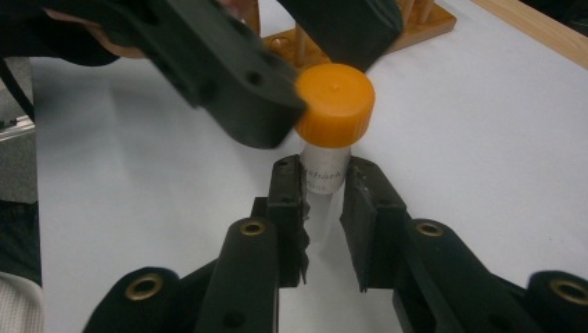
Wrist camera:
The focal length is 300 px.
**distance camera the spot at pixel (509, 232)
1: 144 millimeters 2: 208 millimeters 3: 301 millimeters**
2: 208 millimeters

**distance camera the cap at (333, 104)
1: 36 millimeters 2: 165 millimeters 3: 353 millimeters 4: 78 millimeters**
4: 78 millimeters

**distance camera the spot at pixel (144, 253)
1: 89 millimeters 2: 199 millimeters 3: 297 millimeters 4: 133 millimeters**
2: 199 millimeters

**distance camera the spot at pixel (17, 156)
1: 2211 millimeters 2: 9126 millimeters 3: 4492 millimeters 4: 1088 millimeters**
4: 1088 millimeters

